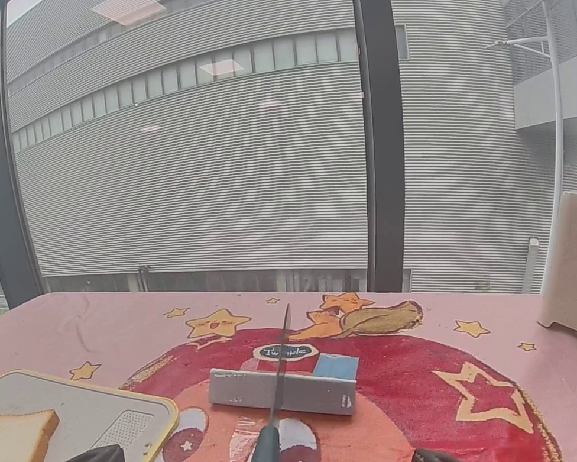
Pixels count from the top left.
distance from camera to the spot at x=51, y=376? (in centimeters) Approximately 25.9 cm.
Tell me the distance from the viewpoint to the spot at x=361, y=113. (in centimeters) Approximately 81.7 cm.
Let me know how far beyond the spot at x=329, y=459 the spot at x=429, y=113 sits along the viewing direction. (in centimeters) Approximately 57.9 cm.
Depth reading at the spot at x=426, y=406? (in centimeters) Approximately 20.7 cm.
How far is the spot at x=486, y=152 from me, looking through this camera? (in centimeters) Approximately 72.7 cm.
